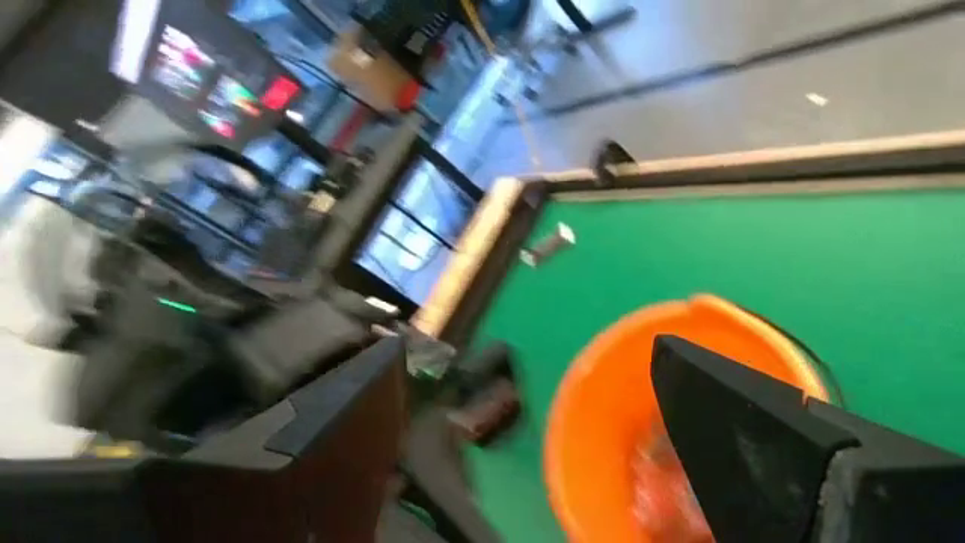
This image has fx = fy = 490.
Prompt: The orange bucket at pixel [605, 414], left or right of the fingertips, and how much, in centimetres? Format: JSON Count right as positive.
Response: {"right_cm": 7.1}

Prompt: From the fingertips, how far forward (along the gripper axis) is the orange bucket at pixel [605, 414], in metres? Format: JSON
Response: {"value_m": 0.199}

